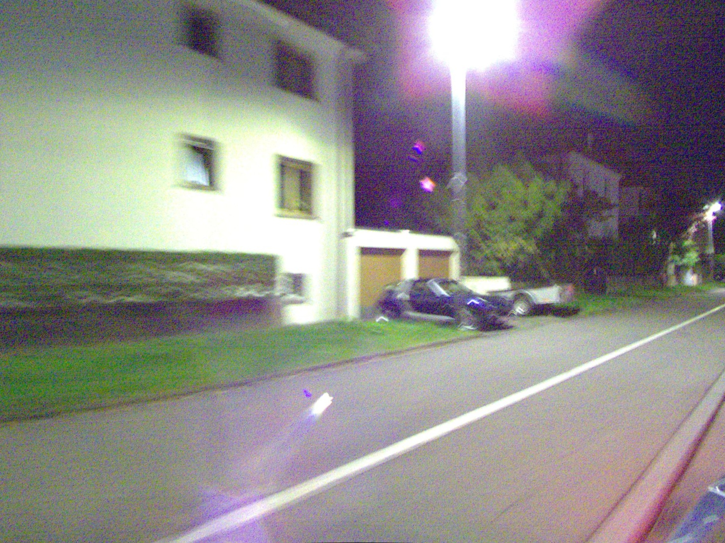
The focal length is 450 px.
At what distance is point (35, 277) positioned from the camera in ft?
20.3

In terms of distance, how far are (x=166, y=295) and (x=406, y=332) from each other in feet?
14.0

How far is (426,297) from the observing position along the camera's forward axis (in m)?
10.7

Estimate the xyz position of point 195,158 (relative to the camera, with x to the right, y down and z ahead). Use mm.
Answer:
(-3583, -2340, 9638)

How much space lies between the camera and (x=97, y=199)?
317 inches

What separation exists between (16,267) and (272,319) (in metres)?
4.04

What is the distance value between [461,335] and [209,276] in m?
4.80

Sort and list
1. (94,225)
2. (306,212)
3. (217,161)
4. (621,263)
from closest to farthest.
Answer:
1. (94,225)
2. (217,161)
3. (306,212)
4. (621,263)

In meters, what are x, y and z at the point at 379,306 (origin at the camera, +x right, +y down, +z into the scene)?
(0.44, 0.87, 11.80)

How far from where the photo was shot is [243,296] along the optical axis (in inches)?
326

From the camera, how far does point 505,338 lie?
868 centimetres

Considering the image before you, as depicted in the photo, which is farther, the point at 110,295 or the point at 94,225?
the point at 94,225

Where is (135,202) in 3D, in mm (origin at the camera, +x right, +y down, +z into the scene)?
(-4277, -1254, 8464)

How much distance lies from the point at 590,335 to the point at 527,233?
6.49 metres

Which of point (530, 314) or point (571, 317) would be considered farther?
point (530, 314)

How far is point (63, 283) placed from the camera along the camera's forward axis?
6.43 metres

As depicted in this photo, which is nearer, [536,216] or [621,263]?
[536,216]

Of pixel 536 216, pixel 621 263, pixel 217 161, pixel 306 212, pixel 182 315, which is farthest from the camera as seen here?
pixel 621 263

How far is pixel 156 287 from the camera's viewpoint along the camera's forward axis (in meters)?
7.67

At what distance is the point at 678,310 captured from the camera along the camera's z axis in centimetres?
1497

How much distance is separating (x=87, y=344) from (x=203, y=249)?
3.29m

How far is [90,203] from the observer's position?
7922 mm

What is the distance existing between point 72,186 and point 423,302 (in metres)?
7.47
